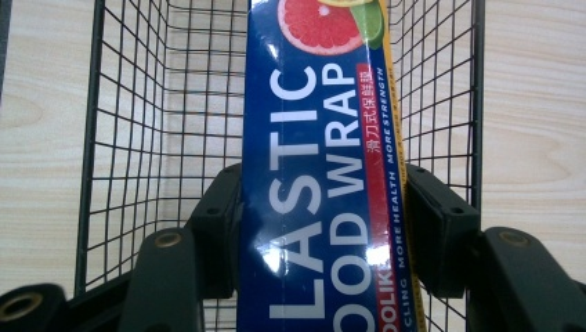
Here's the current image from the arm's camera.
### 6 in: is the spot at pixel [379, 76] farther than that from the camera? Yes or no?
No.

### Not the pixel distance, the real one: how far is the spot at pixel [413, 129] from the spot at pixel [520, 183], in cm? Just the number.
8.6

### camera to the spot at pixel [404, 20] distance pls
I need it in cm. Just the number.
20.3

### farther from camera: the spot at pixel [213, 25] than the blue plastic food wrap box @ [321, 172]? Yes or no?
Yes.

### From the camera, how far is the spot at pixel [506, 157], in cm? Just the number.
20.8

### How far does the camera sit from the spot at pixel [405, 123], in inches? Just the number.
7.9

